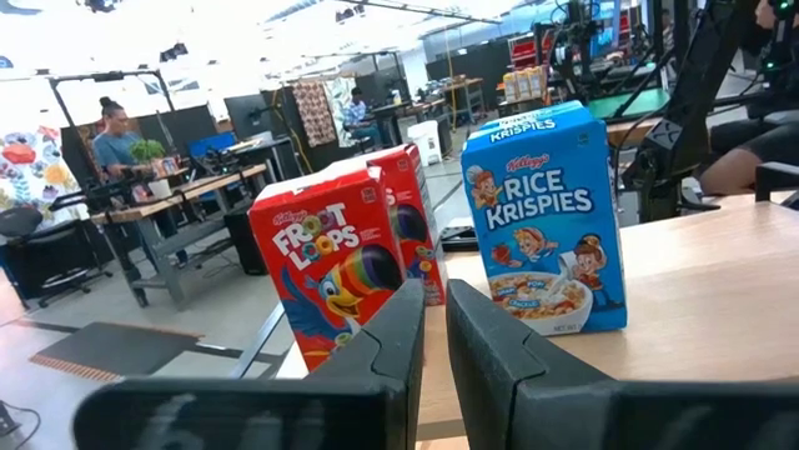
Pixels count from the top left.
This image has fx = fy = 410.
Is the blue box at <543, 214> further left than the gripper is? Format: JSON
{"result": false}
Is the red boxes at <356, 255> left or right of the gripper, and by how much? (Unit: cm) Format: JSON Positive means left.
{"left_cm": 3.5}
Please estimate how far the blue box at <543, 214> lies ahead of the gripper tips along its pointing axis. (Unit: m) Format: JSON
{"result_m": 0.112}
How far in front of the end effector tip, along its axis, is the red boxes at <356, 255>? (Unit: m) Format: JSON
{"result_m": 0.106}
